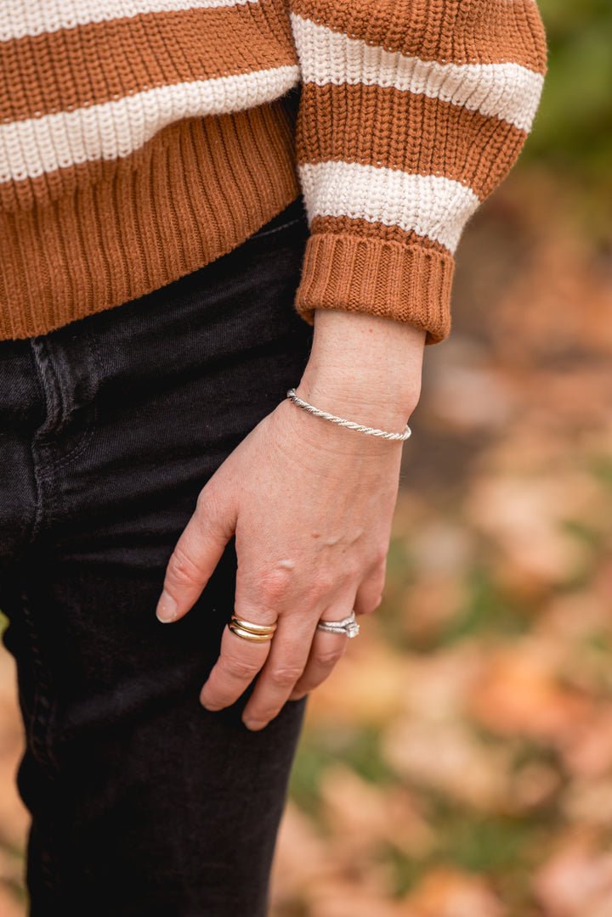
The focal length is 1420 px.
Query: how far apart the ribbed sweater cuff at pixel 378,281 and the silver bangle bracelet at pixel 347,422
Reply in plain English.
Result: distance from the ribbed sweater cuff at pixel 378,281 to the silver bangle bracelet at pixel 347,422 is roughly 72 millimetres
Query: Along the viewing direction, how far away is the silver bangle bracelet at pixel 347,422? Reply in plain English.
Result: The silver bangle bracelet at pixel 347,422 has a depth from the camera of 710 millimetres.
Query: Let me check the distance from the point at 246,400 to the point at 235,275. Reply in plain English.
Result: Measured point to point, the point at 246,400 and the point at 235,275 are 68 millimetres apart.
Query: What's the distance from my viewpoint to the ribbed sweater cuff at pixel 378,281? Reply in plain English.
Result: Seen from the camera, the ribbed sweater cuff at pixel 378,281 lies at a depth of 704 millimetres.
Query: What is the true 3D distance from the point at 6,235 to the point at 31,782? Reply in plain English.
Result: The Euclidean distance from the point at 6,235 to the point at 31,782 measures 339 millimetres.
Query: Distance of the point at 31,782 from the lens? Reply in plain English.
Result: The distance from the camera to the point at 31,782 is 832 millimetres.
